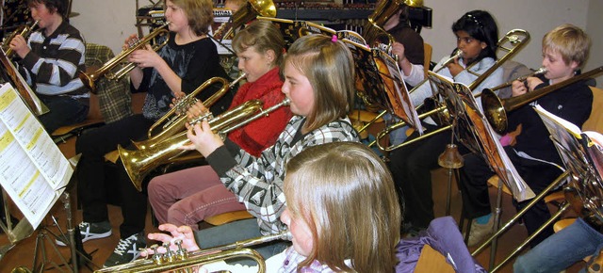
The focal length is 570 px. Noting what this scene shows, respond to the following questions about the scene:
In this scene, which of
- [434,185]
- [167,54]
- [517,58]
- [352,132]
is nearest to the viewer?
[352,132]

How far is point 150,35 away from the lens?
322 cm

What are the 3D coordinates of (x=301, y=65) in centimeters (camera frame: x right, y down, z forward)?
(0, -26, 210)

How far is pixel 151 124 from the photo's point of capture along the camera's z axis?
338cm

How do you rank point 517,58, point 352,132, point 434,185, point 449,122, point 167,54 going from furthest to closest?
point 517,58 > point 434,185 > point 167,54 > point 449,122 > point 352,132

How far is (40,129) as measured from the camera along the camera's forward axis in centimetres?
206

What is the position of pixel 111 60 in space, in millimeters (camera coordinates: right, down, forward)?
(-1083, -433, 3270)

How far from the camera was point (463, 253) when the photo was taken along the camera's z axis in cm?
134

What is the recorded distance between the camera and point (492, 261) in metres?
2.60

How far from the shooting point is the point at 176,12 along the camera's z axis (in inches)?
126

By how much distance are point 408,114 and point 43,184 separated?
5.00 ft

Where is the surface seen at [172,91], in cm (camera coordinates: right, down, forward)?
(-72, -25, 322)

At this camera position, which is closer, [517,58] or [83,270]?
[83,270]

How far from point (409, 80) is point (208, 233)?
69.2 inches

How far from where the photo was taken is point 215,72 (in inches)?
128

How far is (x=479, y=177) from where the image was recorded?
2.97 metres

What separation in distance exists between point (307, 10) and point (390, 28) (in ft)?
3.00

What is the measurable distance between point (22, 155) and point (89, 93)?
2.01m

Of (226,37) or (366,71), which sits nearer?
(366,71)

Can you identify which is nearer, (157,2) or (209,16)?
(209,16)

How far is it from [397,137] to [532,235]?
4.63 feet

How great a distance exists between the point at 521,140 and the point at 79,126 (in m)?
2.58

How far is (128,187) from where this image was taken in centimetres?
311
